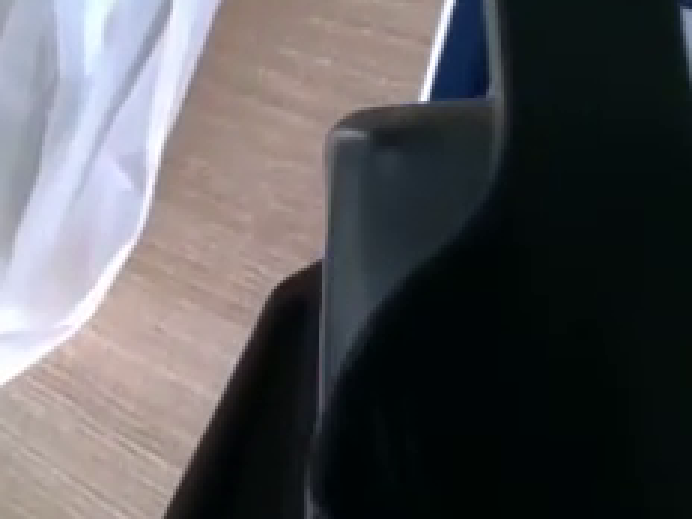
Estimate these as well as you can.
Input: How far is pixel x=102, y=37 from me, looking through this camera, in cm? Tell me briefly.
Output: Judging by eye, pixel x=102, y=37 is 31.6 cm from the camera.
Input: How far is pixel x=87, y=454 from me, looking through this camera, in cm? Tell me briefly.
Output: Judging by eye, pixel x=87, y=454 is 32.2 cm from the camera.
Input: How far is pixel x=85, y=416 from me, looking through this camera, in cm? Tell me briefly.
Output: Judging by eye, pixel x=85, y=416 is 32.3 cm from the camera.
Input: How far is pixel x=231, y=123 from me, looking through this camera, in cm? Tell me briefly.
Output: Judging by eye, pixel x=231, y=123 is 30.0 cm from the camera.
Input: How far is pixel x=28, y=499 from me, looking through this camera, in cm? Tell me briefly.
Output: Judging by eye, pixel x=28, y=499 is 33.8 cm from the camera.
